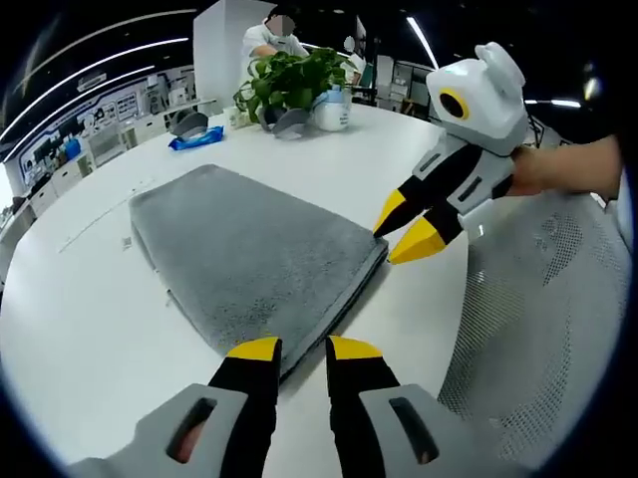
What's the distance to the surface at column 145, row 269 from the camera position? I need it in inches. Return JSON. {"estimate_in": 7.5}
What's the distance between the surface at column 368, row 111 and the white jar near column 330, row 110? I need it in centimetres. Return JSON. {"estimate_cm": 78.2}
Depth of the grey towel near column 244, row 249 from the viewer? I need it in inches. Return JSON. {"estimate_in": 7.9}
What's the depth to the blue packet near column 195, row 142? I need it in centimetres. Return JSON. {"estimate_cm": 49.8}
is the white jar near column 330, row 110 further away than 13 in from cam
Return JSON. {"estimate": true}
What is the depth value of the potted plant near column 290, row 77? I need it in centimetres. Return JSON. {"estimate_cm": 47.0}
